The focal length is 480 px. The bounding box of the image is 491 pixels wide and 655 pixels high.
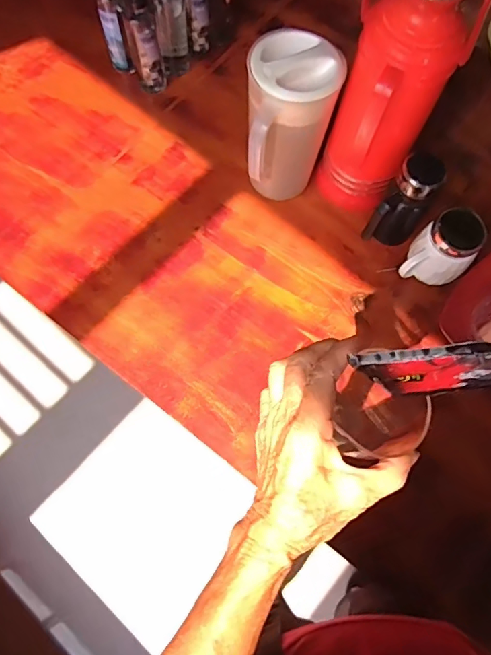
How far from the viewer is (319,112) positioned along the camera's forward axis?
25.64 inches

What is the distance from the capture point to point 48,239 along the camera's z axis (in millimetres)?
795

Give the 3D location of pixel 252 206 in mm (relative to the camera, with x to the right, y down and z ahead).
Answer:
(12, -206, 823)

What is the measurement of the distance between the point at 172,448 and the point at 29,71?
33.34 inches

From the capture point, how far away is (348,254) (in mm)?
800

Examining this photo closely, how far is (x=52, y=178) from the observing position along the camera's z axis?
2.739 ft

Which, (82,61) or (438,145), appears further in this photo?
(82,61)

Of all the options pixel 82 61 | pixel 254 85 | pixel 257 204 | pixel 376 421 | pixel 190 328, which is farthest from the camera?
pixel 82 61

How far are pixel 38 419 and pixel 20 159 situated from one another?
64.6 cm

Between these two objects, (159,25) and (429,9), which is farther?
(159,25)

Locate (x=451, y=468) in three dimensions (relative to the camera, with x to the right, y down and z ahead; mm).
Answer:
(293, 200, 677)

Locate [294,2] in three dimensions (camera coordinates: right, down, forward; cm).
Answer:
(9.7, -64.8, 97.2)

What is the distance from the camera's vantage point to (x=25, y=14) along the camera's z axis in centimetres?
96.3

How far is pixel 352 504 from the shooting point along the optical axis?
0.933 feet

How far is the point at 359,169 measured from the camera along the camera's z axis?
2.414 feet

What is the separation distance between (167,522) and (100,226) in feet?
2.378

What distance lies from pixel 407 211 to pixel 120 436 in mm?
827

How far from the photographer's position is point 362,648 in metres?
0.357

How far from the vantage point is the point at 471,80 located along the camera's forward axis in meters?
0.930

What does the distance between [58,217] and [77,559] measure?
79.0 cm

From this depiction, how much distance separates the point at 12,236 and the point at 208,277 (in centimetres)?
33.3

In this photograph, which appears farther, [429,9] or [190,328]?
[190,328]

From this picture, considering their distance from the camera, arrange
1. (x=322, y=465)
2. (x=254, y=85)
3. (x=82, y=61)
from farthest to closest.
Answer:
1. (x=82, y=61)
2. (x=254, y=85)
3. (x=322, y=465)
